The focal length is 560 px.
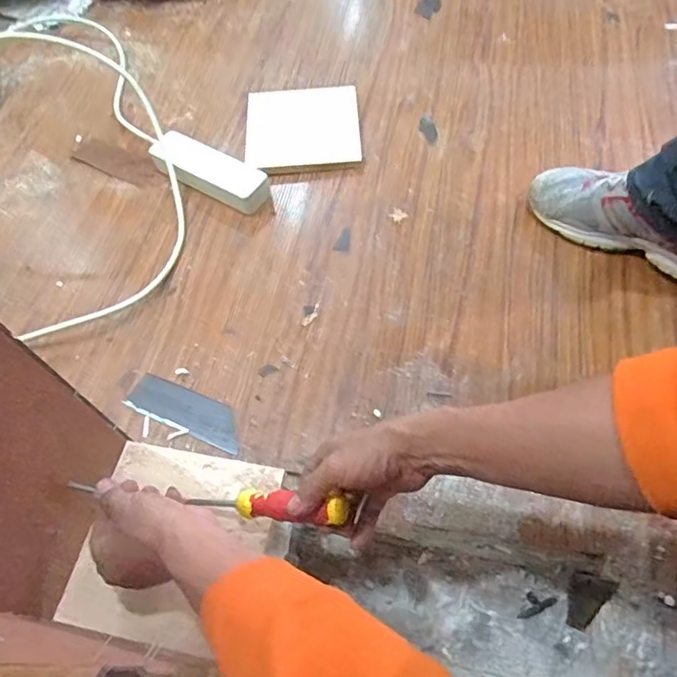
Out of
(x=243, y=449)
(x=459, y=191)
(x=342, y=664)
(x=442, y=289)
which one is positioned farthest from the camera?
(x=459, y=191)

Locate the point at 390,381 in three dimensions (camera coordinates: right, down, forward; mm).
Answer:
(64, 52, 678)

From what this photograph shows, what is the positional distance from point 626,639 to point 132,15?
1.299 metres

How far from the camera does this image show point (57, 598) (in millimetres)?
526

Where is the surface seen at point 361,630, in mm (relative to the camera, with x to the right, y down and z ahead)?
(13, 168, 320)

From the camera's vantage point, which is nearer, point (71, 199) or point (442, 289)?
point (442, 289)

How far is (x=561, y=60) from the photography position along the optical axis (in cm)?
94.3

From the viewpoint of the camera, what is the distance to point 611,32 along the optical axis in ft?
3.162

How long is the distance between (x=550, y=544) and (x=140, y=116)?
87.0cm

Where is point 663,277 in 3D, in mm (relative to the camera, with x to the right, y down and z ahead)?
(412, -77, 705)

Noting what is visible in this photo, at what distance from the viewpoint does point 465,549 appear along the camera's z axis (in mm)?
594

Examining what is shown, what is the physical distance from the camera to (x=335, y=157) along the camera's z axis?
878 millimetres

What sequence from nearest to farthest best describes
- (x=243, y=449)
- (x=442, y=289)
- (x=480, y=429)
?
(x=480, y=429), (x=243, y=449), (x=442, y=289)

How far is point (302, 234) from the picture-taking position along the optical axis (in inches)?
31.33

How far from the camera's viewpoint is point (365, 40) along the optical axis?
102.3cm

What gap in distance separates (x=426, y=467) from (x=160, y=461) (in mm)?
300

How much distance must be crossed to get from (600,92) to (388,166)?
0.376m

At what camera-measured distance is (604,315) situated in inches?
27.40

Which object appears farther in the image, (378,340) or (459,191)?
(459,191)

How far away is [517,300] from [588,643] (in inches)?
15.35

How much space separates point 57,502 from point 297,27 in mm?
941

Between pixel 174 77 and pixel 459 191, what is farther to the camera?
pixel 174 77

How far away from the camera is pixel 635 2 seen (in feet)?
3.287
